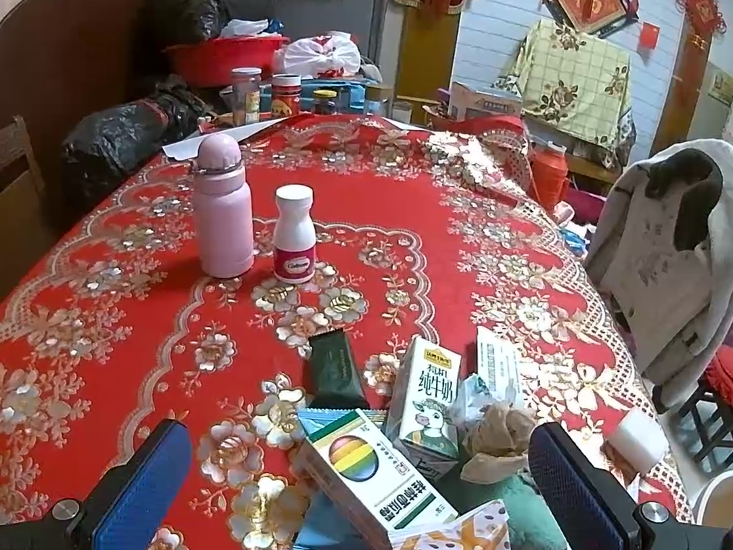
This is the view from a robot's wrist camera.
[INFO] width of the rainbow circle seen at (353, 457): 3 centimetres
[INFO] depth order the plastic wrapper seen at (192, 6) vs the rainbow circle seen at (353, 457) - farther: The plastic wrapper
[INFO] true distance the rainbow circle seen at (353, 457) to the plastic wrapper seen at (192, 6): 136 centimetres
